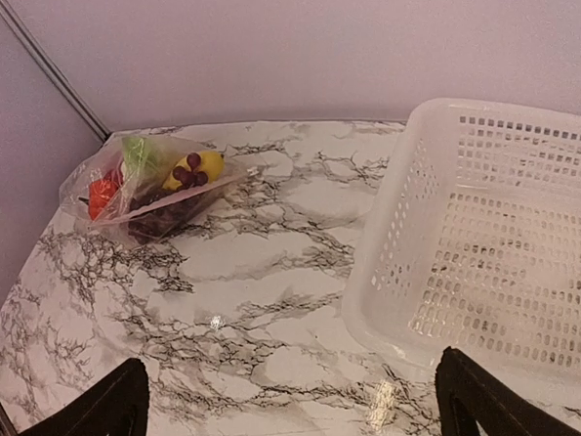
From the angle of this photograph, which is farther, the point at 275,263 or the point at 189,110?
the point at 189,110

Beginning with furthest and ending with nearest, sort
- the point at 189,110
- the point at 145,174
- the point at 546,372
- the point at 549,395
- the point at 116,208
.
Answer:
1. the point at 189,110
2. the point at 116,208
3. the point at 145,174
4. the point at 546,372
5. the point at 549,395

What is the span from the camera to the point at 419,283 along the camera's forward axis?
320 millimetres

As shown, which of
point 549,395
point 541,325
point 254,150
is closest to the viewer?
point 549,395

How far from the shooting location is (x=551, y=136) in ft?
0.879

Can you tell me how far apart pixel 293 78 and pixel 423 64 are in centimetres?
20.6

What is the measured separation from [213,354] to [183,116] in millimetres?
519

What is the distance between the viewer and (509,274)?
292 mm

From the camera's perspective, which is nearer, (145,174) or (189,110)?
(145,174)

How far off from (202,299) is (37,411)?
1.233 ft

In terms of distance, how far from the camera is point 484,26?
1.025ft

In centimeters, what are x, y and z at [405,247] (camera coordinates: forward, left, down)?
(29.6, -10.5, 2.7)

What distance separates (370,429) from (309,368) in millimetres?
89

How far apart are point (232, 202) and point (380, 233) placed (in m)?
0.278

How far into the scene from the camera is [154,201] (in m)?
0.462

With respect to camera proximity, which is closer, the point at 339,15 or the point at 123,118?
the point at 339,15

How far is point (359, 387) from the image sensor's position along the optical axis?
290 millimetres

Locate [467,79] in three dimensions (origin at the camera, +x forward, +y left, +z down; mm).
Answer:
(383, -238, -184)

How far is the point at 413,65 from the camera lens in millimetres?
402

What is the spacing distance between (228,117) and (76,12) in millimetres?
415

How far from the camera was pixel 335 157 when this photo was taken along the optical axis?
471 millimetres

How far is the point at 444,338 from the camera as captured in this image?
28.5 cm

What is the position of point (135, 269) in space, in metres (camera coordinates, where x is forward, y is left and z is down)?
(0.483, 0.241, 0.081)
